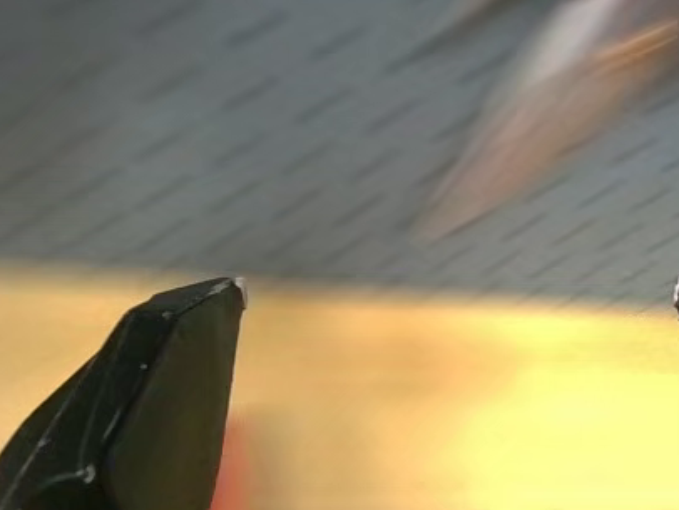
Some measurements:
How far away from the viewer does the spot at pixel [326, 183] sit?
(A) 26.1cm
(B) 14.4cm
(A) 26.1cm
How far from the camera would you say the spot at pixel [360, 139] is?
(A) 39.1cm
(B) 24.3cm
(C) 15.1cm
(B) 24.3cm
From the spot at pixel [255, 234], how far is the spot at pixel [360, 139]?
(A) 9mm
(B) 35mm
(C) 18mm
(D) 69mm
(D) 69mm
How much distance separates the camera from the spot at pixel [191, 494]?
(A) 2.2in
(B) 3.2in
(B) 3.2in
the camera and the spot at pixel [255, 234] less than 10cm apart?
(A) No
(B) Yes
(A) No
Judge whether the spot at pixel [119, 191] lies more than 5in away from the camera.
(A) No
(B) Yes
(B) Yes
